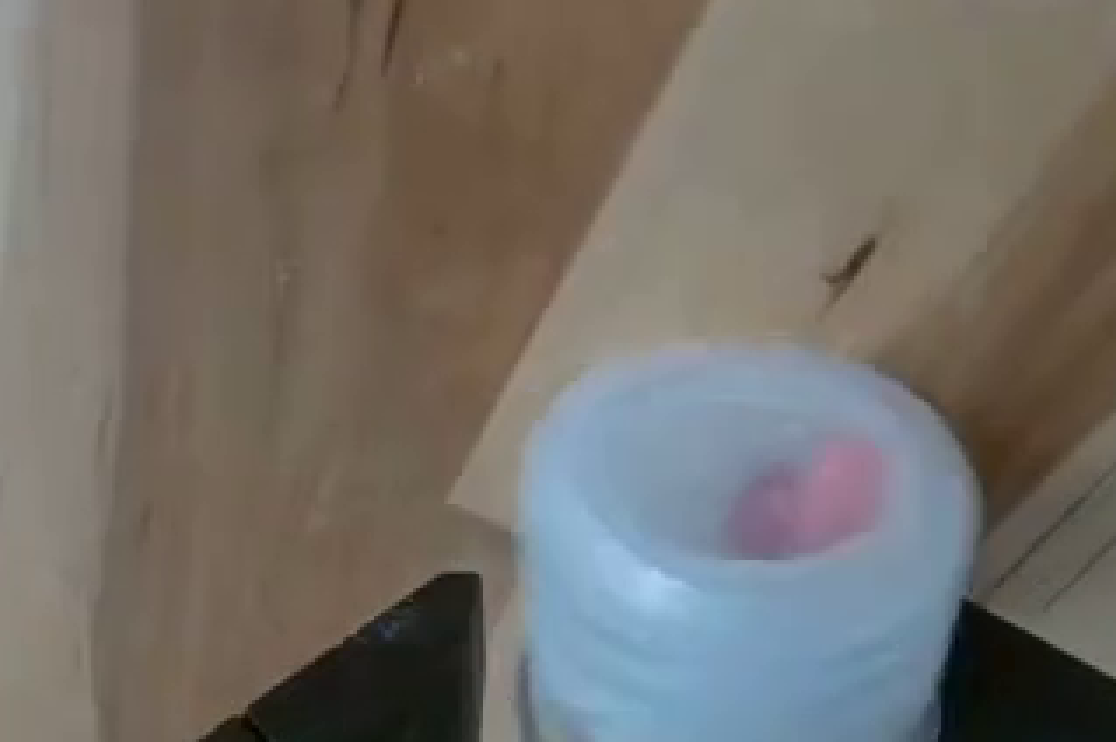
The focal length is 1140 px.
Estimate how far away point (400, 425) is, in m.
0.102
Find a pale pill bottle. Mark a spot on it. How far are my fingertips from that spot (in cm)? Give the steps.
Where the fingertips would meet: at (708, 643), depth ≈ 11.0 cm
Pale pill bottle: at (739, 638), depth ≈ 8.0 cm
Ahead = object depth - fingertip depth = 8.0 - 11.0 = -3.0 cm
Right of the fingertips ≈ 0.0 cm
Down from the fingertips ≈ -0.5 cm
Total distance = √(ahead² + right² + down²) = √((-3.0)² + 0.0² + (-0.5)²) = 3.0 cm
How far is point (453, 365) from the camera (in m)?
0.097
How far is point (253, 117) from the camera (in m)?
0.085
